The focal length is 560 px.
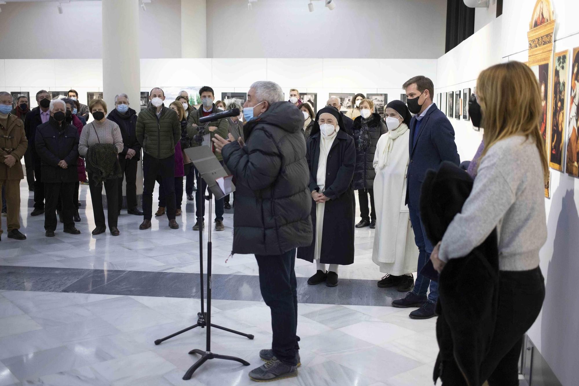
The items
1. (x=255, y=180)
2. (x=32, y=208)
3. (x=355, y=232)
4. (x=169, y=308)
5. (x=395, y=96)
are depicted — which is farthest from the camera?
(x=395, y=96)

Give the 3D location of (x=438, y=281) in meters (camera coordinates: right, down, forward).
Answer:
(0.64, 0.38, 2.42)

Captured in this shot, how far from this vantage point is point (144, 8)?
53.2 ft

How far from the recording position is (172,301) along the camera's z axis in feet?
17.2

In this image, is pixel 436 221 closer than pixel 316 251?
Yes

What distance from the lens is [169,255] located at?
6.97m

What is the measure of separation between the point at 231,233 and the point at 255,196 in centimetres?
495

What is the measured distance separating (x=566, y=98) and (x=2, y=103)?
7.08 metres

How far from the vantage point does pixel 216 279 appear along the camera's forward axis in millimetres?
5945

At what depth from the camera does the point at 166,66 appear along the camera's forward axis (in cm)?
1574

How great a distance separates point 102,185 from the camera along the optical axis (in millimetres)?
8000

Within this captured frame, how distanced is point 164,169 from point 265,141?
5563 millimetres

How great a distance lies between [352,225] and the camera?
18.3 feet

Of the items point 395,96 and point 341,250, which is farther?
point 395,96

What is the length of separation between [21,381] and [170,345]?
103cm

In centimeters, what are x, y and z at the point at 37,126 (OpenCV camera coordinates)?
(-356, -93, 789)

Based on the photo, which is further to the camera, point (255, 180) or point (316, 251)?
point (316, 251)

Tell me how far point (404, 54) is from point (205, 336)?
580 inches

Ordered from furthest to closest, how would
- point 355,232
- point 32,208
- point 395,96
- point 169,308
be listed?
point 395,96 → point 32,208 → point 355,232 → point 169,308

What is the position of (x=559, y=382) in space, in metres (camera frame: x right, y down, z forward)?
(1.45, 1.02, 3.00)

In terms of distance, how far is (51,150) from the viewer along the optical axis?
7.76 meters

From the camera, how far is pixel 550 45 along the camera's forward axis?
326 cm

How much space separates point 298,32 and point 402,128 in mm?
12998
